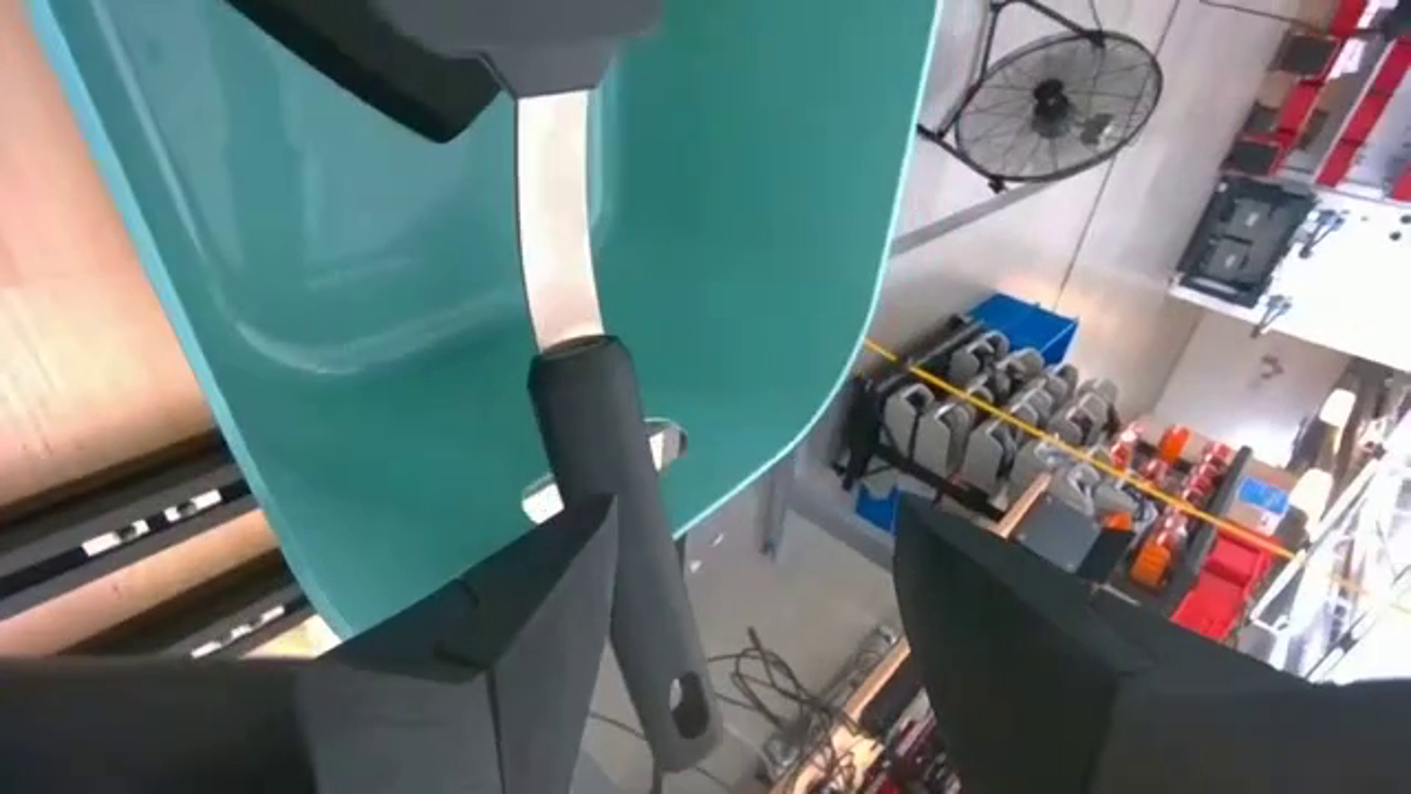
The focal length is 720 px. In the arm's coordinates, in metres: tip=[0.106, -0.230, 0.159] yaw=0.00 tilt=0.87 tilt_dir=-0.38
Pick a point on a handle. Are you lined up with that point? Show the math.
Handle: at (585, 398)
Going straight down, the gripper lands at: (288, 217)
Offset right in the picture ≈ 0.018 m
Offset up in the picture ≈ -0.020 m
Picture right, in the arm's axes = (cos(yaw), sin(yaw)) = (cos(0.00), sin(0.00)) = (1.000, 0.000)
Picture up, in the arm's axes = (-sin(yaw), cos(yaw)) = (0.000, 1.000)
Move = offset right × picture right + offset up × picture up = 0.018 × (1.000, 0.000) + (-0.020) × (0.000, 1.000) = (0.018, -0.020) m
Target = tip + move = (0.106, -0.230) + (0.018, -0.020) = (0.124, -0.250) m
Distance to move = √(0.018² + (-0.020)²) = 0.027 m
Lined up (within 0.02 m)? 0.027 ≥ 0.02, so no
